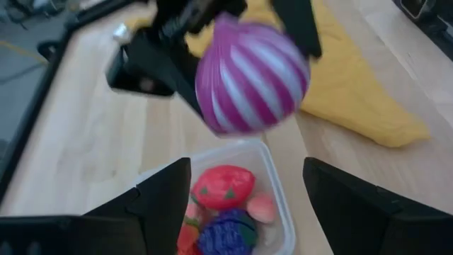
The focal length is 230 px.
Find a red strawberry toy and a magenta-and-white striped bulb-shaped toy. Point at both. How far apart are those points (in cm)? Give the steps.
Red strawberry toy: at (222, 188), depth ≈ 23.1 cm
Magenta-and-white striped bulb-shaped toy: at (253, 70), depth ≈ 8.3 cm
Gap across the image ≈ 8.2 cm
Depth gap = 23.1 − 8.3 = 14.8 cm
Straight-line distance = √(gap across the image² + depth gap²) = √(8.2² + 14.8²) = 16.9 cm
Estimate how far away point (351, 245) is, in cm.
7.3
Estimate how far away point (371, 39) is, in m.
0.313
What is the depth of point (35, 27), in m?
3.381
